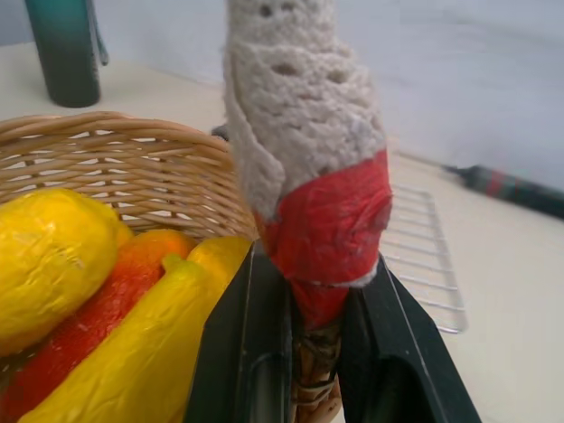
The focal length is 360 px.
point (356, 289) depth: 6.5 cm
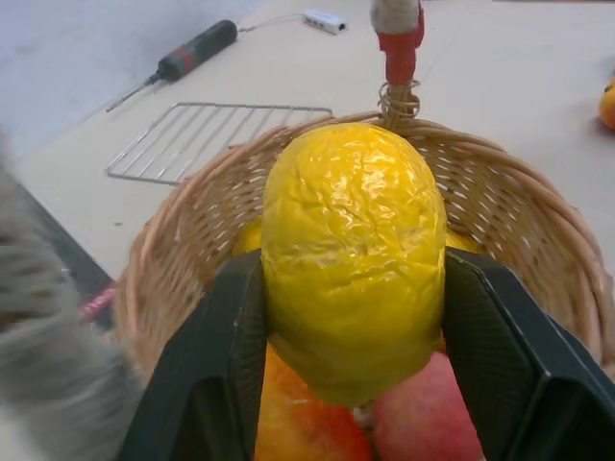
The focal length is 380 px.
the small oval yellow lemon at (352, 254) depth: 7.8 cm
